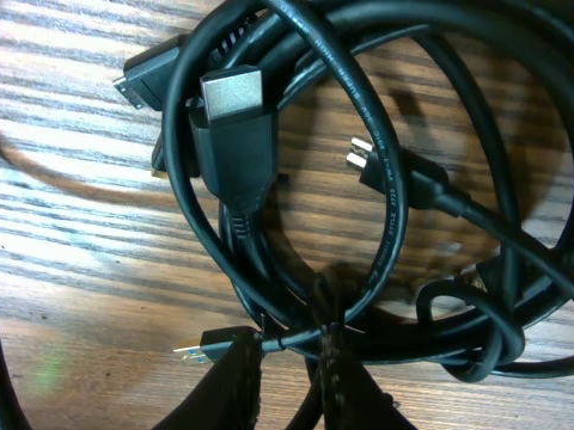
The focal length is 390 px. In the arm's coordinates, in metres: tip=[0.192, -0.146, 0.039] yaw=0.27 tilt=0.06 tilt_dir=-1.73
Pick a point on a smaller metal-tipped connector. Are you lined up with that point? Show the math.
Smaller metal-tipped connector: pixel (361, 148)
Spot straight below the gripper: (296, 236)
Error right in the image ≈ 0.020 m
Error up in the image ≈ 0.035 m
Image right, in the arm's axes = (cos(yaw), sin(yaw)) = (cos(0.27), sin(0.27)) = (0.964, 0.267)
Image up, in the arm's axes = (-sin(yaw), cos(yaw)) = (-0.267, 0.964)
Move = error right × image right + error up × image up = 0.020 × (0.964, 0.267) + 0.035 × (-0.267, 0.964) = (0.010, 0.039) m
New position = tip + move = (0.192, -0.146) + (0.010, 0.039) = (0.202, -0.107) m
Length of the move = √(0.010² + 0.039²) = 0.040 m
Lined up (within 0.02 m)? 0.040 ≥ 0.02, so no
